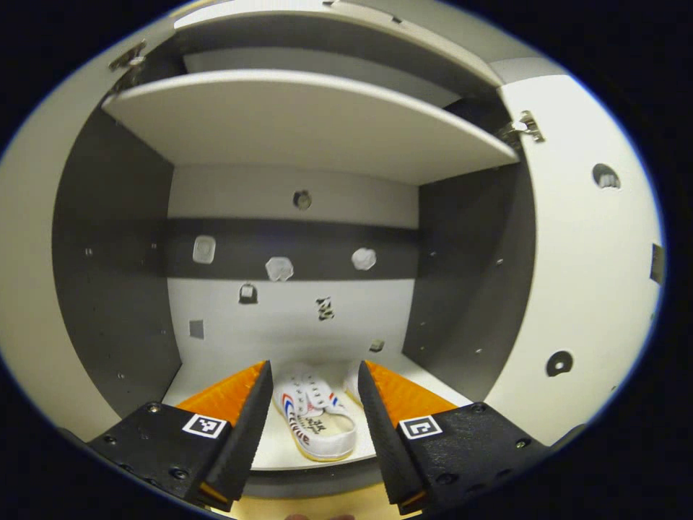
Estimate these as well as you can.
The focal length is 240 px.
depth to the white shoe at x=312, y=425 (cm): 21.5
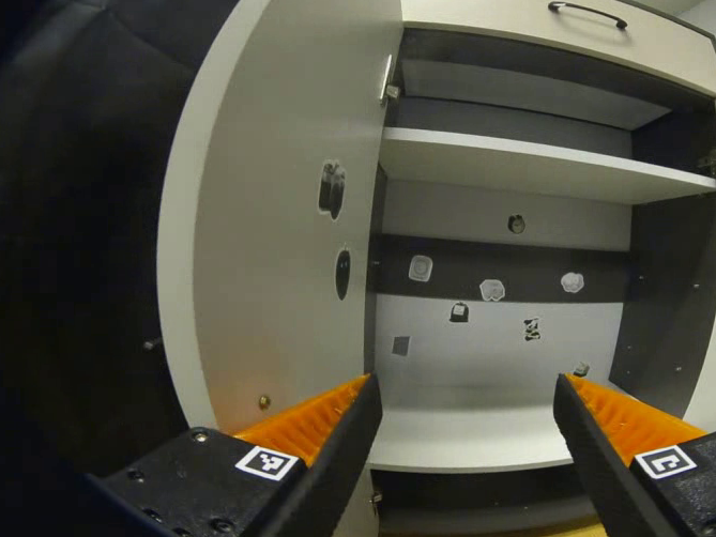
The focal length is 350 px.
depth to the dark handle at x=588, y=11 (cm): 24.8
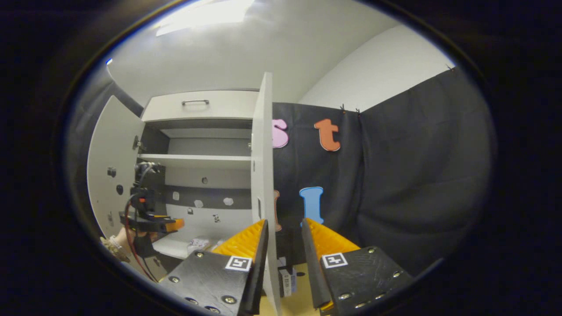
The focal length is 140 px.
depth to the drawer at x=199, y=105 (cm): 43.6
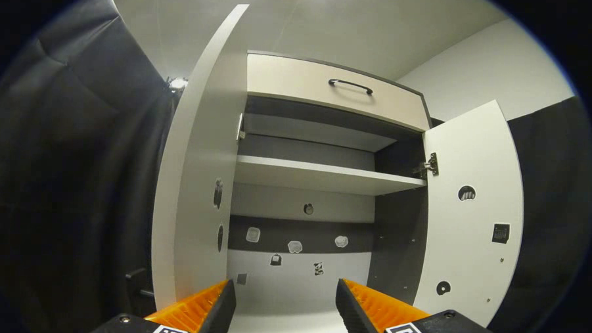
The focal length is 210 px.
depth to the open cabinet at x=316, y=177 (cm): 48.1
